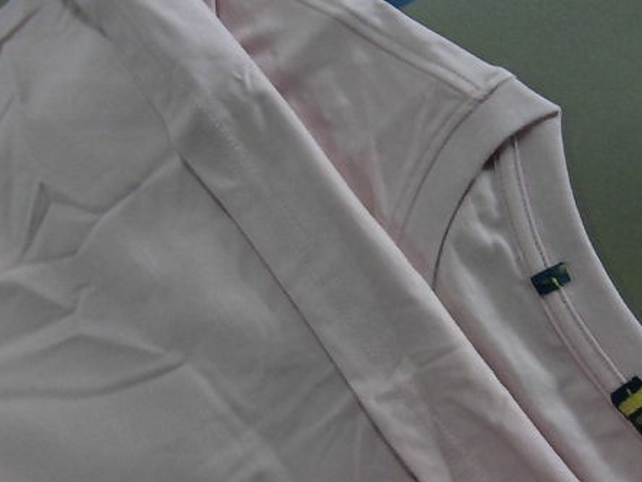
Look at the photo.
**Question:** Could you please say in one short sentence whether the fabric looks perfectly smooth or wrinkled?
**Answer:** The fabric looks wrinkled, with several creases on the left side.

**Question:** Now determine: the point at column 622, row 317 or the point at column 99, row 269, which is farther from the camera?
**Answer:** the point at column 99, row 269

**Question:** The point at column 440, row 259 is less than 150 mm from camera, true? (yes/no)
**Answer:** no

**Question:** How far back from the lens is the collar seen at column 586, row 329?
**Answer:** around 227 mm

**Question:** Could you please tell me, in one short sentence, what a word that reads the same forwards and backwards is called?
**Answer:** It is called a palindrome.

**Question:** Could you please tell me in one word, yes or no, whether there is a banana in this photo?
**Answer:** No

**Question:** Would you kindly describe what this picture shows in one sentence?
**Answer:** The picture shows a close-up of a pale pink garment with a neckband and small dark labels, lying on a greenish-grey surface.

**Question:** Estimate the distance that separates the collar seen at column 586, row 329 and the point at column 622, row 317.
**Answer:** around 13 mm

